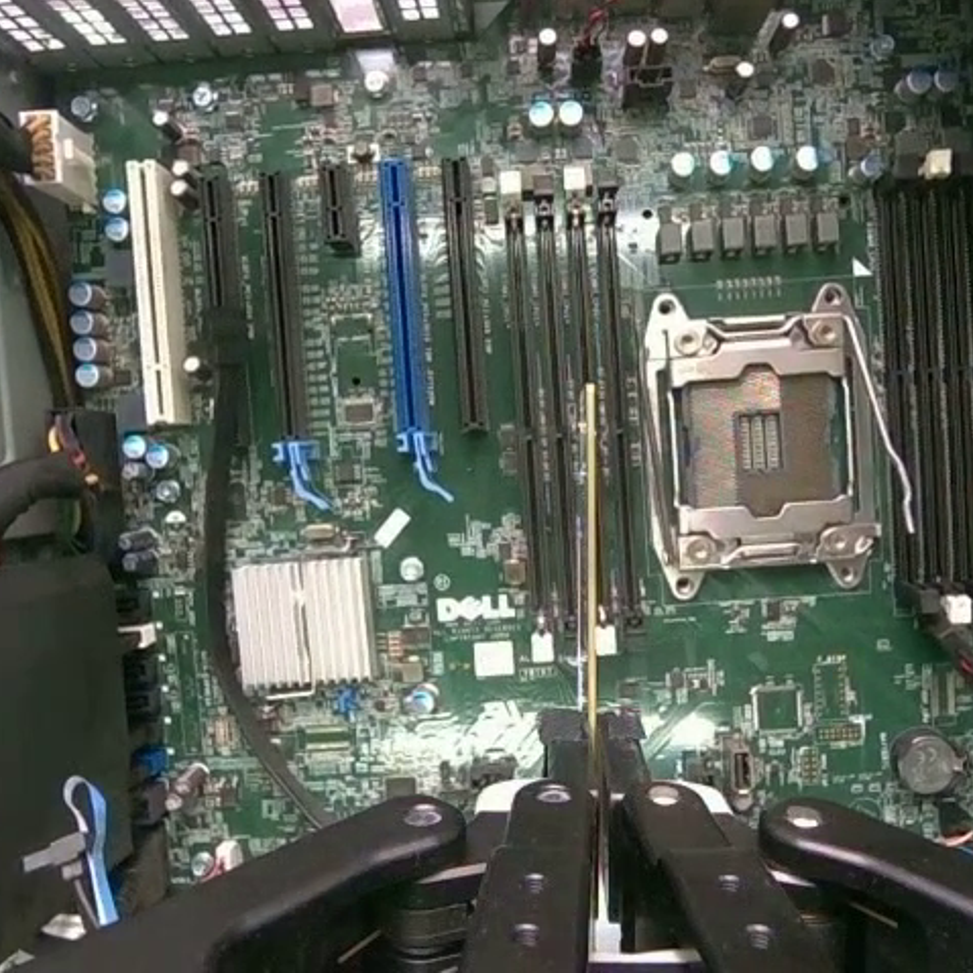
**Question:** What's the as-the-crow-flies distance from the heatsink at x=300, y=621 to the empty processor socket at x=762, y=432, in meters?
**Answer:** 0.169

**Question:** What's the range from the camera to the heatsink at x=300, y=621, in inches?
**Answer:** 10.7

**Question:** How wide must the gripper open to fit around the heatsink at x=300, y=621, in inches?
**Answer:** 1.8

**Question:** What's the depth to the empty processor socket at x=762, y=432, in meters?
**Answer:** 0.271

